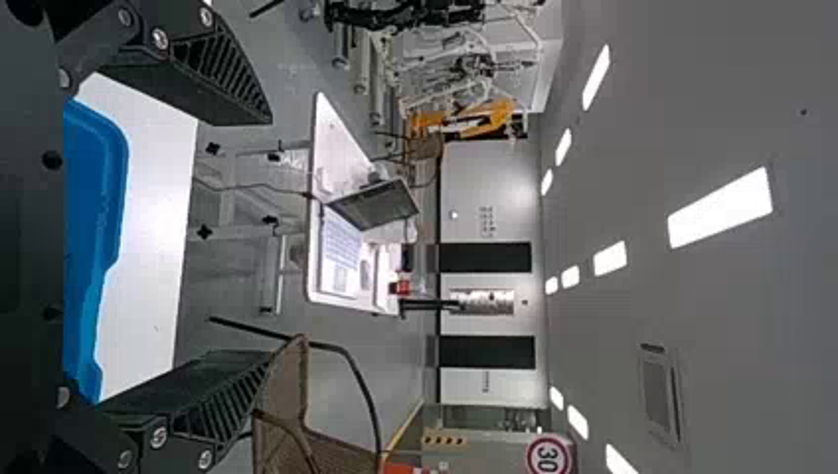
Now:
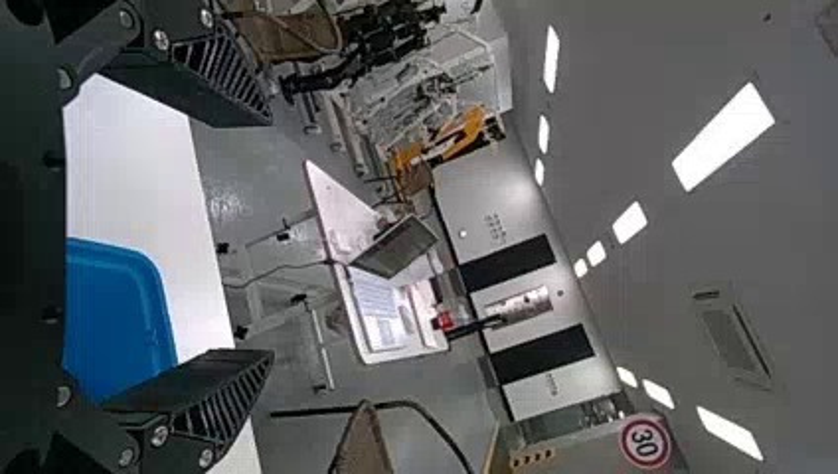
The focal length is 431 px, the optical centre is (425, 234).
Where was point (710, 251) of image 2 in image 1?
[671, 310]
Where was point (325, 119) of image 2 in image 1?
[357, 57]
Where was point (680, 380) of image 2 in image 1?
[602, 416]
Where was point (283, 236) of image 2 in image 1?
[274, 156]
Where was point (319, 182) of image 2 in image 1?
[324, 119]
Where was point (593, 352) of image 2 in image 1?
[535, 366]
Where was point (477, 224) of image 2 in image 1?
[470, 210]
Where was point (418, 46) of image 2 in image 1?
[472, 19]
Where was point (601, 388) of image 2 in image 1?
[531, 400]
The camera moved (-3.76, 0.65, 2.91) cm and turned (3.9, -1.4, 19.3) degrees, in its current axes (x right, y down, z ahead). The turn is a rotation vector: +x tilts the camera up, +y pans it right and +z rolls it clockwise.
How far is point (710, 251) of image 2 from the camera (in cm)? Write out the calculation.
Same point in image 1: (671, 310)
Lens distortion: small
Corrected for the turn = (671, 310) rotated by (-3.9, 1.4, -19.3) degrees = (704, 252)
Parallax in x = 704 - 710 = -6 px, too small to triangulate
Estimated depth ~ 348.7 cm
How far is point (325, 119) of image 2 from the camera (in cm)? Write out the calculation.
Same point in image 1: (357, 57)
Lens distortion: small
Corrected for the turn = (357, 57) rotated by (-3.9, 1.4, -19.3) degrees = (321, 120)
Parallax in x = 321 - 325 = -4 px, too small to triangulate
Estimated depth ~ 409.2 cm
